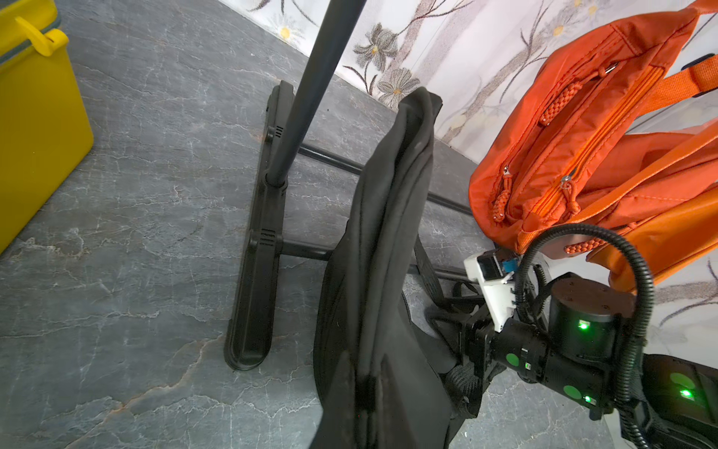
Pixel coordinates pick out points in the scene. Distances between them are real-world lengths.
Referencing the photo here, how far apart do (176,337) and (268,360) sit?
8.5 cm

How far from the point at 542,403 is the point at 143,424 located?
58.5 centimetres

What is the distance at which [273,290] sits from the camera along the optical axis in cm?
26.0

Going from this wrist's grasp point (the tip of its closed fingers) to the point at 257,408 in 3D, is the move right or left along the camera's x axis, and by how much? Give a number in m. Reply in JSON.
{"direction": "left", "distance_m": 0.102}

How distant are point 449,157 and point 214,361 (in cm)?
63.3

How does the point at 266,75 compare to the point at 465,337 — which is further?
the point at 266,75

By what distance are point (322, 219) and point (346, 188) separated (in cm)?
7.7

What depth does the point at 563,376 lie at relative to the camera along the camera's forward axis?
0.255 metres

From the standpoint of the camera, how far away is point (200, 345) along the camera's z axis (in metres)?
0.232

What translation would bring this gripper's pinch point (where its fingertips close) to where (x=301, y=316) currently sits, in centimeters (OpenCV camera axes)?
(-7.5, 5.2, 19.6)

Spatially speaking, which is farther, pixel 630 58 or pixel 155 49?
pixel 155 49

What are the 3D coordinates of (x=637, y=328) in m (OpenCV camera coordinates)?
(0.227, 0.083, 0.208)

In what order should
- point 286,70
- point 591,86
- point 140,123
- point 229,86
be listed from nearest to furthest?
1. point 140,123
2. point 591,86
3. point 229,86
4. point 286,70

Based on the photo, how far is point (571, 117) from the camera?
1.091ft

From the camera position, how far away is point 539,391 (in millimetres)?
465

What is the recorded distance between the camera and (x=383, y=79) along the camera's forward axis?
600mm

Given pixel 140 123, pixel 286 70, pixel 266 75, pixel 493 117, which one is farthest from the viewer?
pixel 493 117

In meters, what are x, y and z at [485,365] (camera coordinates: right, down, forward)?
(0.146, 0.164, 0.306)

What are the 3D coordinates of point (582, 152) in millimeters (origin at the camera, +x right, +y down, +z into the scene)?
(286, -86, 330)

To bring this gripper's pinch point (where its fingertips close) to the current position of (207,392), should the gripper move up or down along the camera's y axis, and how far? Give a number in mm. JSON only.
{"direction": "down", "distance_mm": 91}

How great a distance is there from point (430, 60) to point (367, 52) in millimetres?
146

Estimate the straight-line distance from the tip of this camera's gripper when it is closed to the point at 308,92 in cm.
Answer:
19.6

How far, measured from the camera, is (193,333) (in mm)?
233

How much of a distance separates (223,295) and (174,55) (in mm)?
320

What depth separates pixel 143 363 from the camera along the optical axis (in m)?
0.207

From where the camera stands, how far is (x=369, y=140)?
50.9 cm
